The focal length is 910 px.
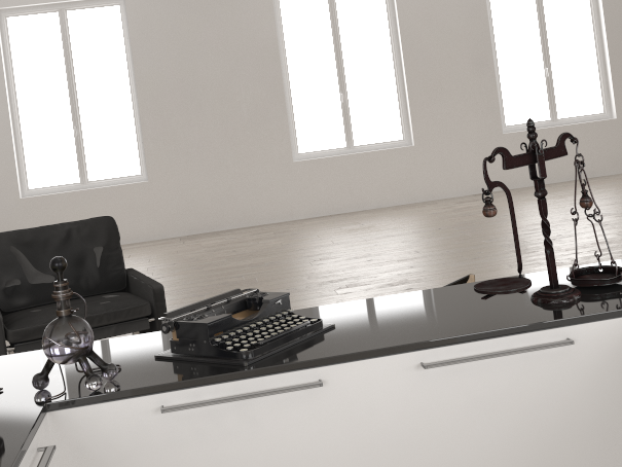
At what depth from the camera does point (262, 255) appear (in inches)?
395

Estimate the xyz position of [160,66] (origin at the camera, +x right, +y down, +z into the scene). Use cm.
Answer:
(-210, -233, 1254)

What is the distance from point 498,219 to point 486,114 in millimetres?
3238

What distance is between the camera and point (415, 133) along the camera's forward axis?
13.1m

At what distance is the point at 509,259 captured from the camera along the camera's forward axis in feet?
26.0

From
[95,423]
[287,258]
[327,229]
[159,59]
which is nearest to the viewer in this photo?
[95,423]

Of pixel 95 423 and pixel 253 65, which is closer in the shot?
pixel 95 423

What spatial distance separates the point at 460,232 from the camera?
9801mm

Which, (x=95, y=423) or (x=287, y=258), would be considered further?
(x=287, y=258)

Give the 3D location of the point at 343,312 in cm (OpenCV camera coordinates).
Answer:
(9, 22, 263)

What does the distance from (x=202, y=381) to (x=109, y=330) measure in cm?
323

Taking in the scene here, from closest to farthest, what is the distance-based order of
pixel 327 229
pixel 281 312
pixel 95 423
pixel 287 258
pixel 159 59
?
pixel 95 423 → pixel 281 312 → pixel 287 258 → pixel 327 229 → pixel 159 59

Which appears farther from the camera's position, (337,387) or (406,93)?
(406,93)

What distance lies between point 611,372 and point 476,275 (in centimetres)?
521

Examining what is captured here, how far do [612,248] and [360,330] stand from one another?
596cm

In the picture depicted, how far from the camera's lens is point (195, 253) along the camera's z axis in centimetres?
1087

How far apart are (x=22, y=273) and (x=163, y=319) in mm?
3678

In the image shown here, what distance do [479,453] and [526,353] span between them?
0.26 m

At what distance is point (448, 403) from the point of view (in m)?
2.23

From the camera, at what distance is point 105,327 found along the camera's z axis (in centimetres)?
524

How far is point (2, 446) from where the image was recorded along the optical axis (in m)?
1.84

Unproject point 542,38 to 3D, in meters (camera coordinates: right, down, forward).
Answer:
(3.47, -2.90, 13.35)

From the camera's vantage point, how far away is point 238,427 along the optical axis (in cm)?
217
